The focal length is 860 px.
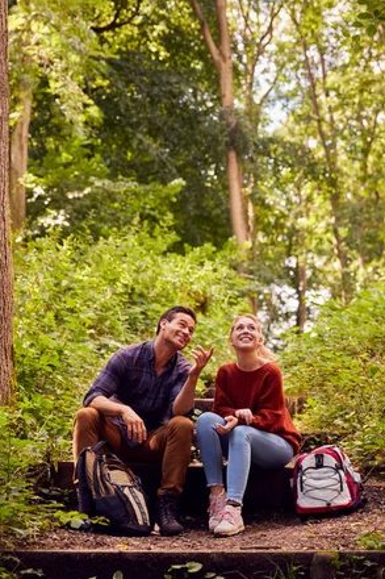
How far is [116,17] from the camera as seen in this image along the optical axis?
765 inches

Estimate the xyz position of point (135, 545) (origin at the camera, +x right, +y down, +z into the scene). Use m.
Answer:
(-0.32, 1.45, 4.90)

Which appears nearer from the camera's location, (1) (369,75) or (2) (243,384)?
(2) (243,384)

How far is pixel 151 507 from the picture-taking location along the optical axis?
226 inches

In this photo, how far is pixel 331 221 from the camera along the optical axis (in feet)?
83.8

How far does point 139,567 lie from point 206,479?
1.21 m

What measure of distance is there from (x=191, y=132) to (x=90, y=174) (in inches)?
142

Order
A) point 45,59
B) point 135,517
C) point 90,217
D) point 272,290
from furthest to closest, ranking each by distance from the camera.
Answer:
1. point 272,290
2. point 90,217
3. point 45,59
4. point 135,517

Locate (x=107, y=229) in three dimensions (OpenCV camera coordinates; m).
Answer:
(-1.50, -1.05, 15.16)

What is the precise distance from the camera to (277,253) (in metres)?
26.7

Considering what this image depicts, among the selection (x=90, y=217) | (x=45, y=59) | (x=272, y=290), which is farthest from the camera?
(x=272, y=290)

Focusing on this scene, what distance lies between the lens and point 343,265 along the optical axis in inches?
906

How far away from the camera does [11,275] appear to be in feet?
20.0

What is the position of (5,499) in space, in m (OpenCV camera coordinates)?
(-1.01, 1.13, 4.65)

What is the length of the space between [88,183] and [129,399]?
34.3 ft

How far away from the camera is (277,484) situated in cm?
586

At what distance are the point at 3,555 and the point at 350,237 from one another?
733 inches

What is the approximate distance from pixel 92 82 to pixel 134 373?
11.6 meters

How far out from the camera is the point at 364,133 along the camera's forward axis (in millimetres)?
23679

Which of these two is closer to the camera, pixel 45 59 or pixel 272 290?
pixel 45 59

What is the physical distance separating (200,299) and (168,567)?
8.94 meters

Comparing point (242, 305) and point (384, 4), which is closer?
point (384, 4)

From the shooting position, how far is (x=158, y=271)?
1254 cm
